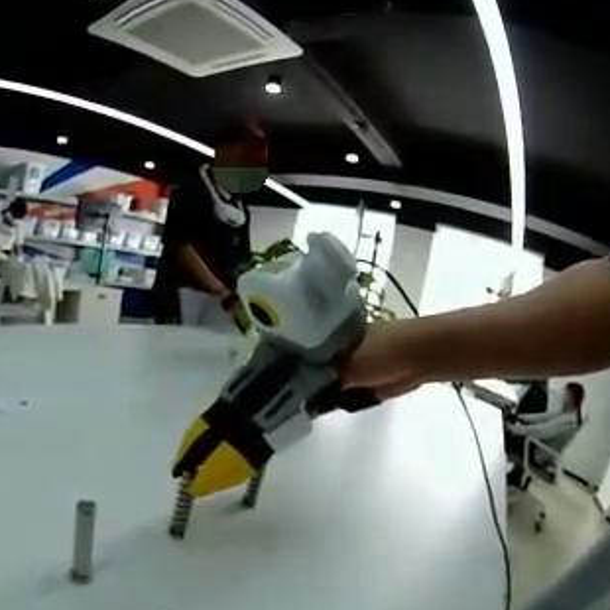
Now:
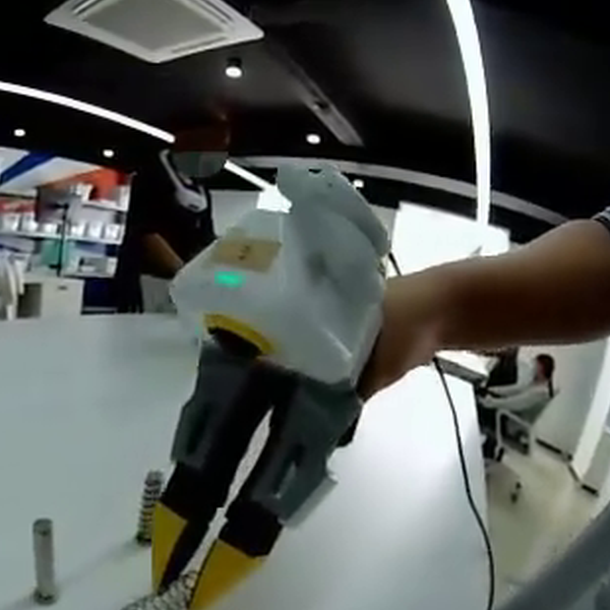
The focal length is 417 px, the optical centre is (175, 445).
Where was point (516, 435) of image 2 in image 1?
[543, 464]
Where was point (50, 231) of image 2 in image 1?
[90, 239]
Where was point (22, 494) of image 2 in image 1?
[57, 484]
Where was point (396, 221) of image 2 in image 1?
[433, 244]
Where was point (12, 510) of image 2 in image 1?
[46, 499]
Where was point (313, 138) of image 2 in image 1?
[352, 157]
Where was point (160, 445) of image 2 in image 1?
hidden
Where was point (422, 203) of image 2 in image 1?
[458, 226]
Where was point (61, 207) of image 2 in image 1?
[102, 216]
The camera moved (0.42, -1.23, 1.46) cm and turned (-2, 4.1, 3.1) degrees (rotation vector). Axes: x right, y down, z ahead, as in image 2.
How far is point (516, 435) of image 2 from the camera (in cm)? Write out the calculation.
Same point in image 1: (543, 464)
Lens distortion: too large to triangulate
Depth by eye ≈ 272.5 cm
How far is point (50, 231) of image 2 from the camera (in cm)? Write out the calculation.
Same point in image 1: (90, 239)
Lens distortion: too large to triangulate
Depth by eye ≈ 408.6 cm
